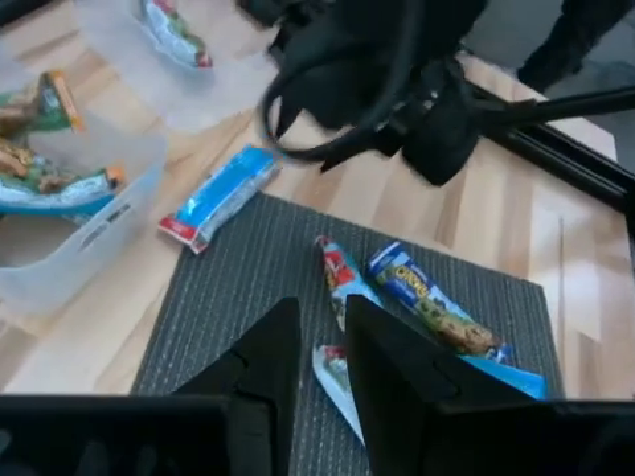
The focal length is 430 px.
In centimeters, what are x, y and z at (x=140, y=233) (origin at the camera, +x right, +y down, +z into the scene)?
(-13.9, -0.4, 32.6)

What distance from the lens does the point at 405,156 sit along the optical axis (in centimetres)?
28.6

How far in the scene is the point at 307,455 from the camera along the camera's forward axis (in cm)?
28.6

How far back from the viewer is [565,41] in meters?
2.028

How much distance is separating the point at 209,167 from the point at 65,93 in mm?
131

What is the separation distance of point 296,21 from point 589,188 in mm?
489

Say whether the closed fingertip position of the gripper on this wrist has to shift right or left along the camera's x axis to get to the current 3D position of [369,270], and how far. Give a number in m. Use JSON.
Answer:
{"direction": "right", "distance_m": 0.044}

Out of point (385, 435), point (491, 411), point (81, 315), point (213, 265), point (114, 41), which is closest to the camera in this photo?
point (491, 411)

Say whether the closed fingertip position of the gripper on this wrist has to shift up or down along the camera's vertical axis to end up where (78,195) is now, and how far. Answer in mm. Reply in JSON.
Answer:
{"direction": "up", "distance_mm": 49}

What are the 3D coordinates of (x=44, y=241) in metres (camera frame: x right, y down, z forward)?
(-0.195, 0.002, 0.291)

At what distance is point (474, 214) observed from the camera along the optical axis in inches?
19.03

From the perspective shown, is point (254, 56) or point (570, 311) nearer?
point (570, 311)

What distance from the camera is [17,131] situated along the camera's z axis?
0.950 ft

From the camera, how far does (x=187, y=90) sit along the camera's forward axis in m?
0.427

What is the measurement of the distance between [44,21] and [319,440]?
18.29 inches

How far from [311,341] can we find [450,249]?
0.189 m

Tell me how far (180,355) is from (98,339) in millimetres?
55

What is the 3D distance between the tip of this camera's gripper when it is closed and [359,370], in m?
0.023

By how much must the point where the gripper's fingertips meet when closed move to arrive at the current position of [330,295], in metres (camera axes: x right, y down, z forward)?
(0.008, 0.028, 0.249)

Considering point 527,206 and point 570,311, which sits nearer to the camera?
point 570,311

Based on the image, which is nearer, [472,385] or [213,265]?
[472,385]

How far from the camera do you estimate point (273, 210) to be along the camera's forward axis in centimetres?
38.6

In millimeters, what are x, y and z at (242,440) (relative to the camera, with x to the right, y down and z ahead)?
(-7, 18, 37)

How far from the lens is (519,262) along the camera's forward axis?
0.468m

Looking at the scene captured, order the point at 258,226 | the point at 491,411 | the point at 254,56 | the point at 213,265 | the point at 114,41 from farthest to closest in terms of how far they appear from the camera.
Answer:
1. the point at 254,56
2. the point at 114,41
3. the point at 258,226
4. the point at 213,265
5. the point at 491,411

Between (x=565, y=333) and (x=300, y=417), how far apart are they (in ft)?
0.957

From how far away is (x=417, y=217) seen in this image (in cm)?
45.0
